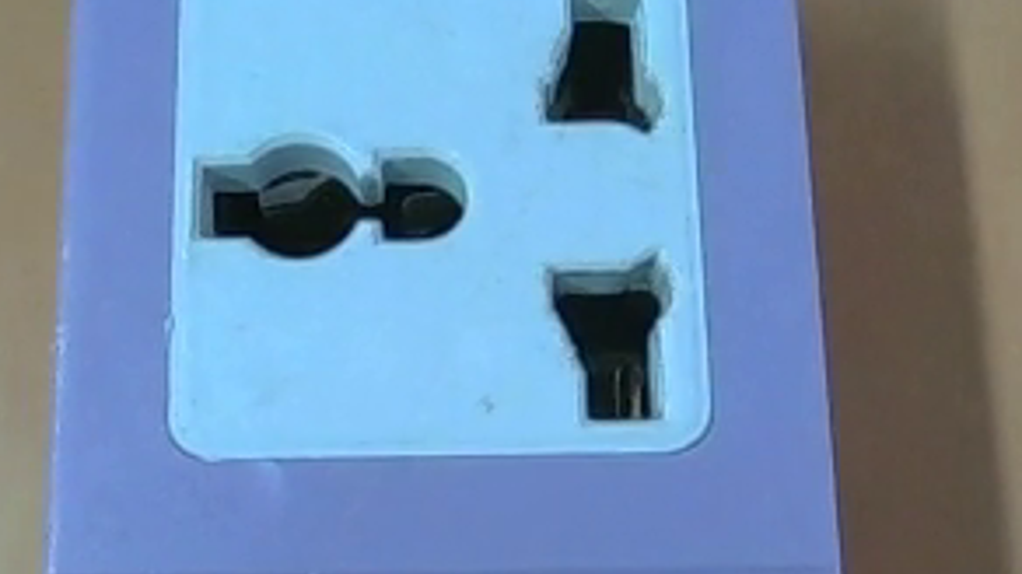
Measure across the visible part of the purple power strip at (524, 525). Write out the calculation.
True span ≈ 4.6 cm
Endpoints: (47, 525), (838, 525)
Apparent span = 838 - 47 = 791 px
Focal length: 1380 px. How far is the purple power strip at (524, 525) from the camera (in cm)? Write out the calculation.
Distance = focal length · true span / apparent span = 1380 · 4.6 / 791 = 8.0 cm
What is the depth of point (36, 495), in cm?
11.7
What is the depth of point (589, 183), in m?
0.084
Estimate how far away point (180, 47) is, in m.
0.087
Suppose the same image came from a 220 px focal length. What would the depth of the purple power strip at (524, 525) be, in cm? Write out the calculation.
Distance = focal length · true span / apparent span = 220 · 4.6 / 791 = 1.3 cm
